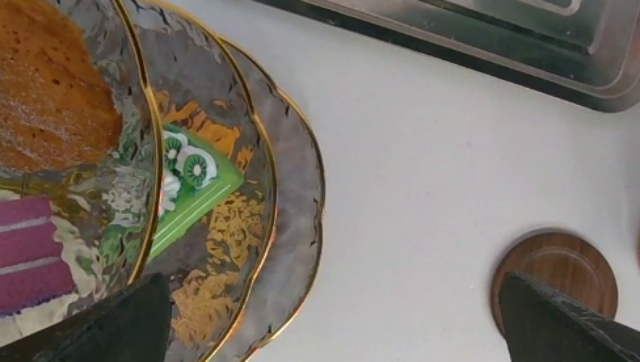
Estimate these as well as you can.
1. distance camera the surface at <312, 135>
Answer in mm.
About 388 mm.
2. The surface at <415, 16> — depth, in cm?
About 40.3 cm.
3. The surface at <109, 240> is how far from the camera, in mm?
About 164 mm.
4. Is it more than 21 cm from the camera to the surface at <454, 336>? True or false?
True.
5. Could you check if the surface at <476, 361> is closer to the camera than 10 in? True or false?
False.
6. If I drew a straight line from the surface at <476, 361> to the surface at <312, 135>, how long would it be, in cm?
About 19.3 cm.
